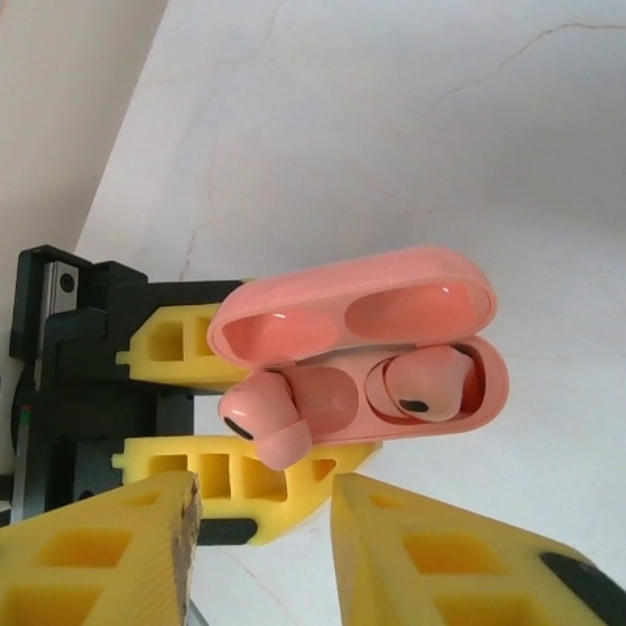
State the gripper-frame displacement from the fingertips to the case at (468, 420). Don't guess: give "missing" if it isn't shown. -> right: 1.5 in / up: 0.5 in / forward: 0.2 in
